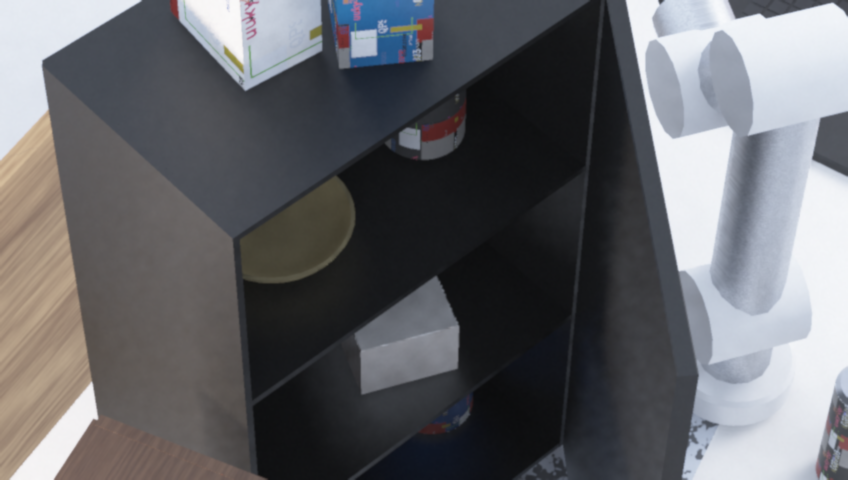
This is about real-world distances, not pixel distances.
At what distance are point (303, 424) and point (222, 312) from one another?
300 millimetres

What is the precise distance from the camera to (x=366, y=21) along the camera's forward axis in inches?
65.96

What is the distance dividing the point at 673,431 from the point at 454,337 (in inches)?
16.08

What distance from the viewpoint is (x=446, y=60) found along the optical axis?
1.714 m

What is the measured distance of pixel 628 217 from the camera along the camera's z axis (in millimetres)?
1713

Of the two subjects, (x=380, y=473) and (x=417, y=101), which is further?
(x=380, y=473)

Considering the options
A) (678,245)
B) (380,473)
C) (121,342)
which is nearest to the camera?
(121,342)

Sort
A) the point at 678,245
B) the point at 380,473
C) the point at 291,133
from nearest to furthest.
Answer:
the point at 291,133 < the point at 380,473 < the point at 678,245

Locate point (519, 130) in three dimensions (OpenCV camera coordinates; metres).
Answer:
(0.074, -0.085, 1.925)

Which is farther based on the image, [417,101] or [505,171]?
[505,171]

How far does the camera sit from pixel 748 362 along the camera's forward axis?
85.73 inches

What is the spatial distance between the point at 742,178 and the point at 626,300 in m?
0.290

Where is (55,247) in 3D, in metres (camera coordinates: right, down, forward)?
(-0.355, 0.007, 2.386)

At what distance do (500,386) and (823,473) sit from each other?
0.296 m

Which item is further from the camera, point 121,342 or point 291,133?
point 121,342

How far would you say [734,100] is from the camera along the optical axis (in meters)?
1.923

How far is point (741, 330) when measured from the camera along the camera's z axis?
2.123 meters

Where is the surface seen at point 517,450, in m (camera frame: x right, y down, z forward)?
(0.083, 0.186, 2.189)

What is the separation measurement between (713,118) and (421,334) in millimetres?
304

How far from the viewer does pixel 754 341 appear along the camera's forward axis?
213.6 centimetres

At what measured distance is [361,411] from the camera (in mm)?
1985

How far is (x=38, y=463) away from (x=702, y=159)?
70.8cm

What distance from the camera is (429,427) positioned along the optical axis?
7.169 ft
